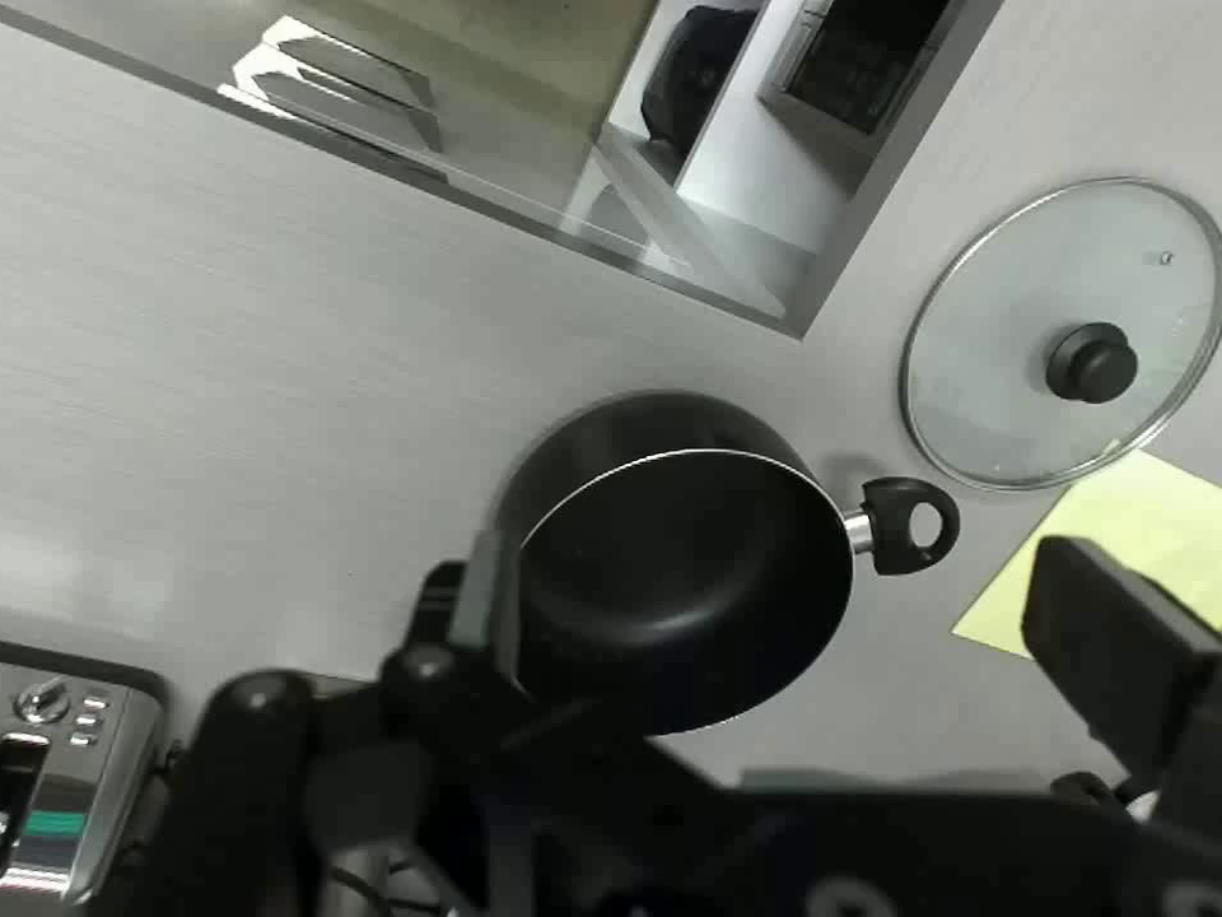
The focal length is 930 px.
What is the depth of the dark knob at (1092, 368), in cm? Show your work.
Physical size ≈ 5.6 cm
Edge pixels: (1092, 324), (1092, 403)
Size in pixels = 403 - 324 = 79 px
Distance = focal length * physical size / size in pixels = 930 * 5.6 / 79 = 65.9 cm
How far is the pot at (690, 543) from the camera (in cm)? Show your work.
Physical size ≈ 25.9 cm
Edge pixels: (501, 497), (834, 630)
Size in pixels = sqrt((834 - 501)^2 + (630 - 497)^2) = 359 px
Distance = focal length * physical size / size in pixels = 930 * 25.9 / 359 = 67.1 cm
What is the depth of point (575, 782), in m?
0.088
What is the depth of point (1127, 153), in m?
0.622
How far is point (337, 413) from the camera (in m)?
0.621
